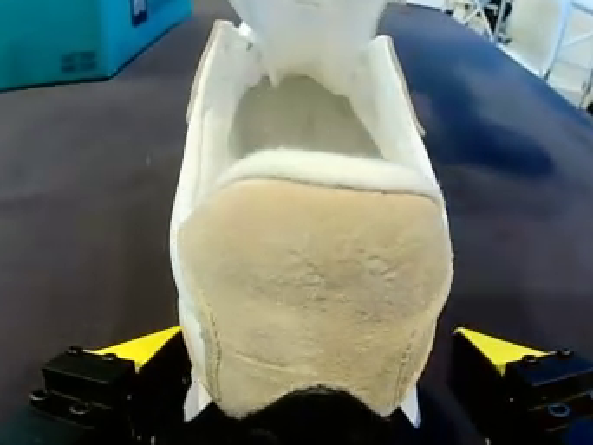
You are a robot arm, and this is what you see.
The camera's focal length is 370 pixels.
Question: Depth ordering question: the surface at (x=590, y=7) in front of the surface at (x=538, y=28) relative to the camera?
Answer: yes

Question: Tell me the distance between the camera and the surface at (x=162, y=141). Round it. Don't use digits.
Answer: eleven inches

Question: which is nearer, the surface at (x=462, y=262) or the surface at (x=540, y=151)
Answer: the surface at (x=462, y=262)

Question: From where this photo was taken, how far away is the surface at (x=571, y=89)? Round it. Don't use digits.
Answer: ninety-six inches

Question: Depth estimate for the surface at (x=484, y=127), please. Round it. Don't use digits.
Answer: thirteen inches

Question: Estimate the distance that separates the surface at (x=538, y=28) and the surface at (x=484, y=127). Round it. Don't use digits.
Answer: one hundred fifty-one inches

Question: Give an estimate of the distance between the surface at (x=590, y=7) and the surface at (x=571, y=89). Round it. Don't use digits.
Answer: thirty-two inches

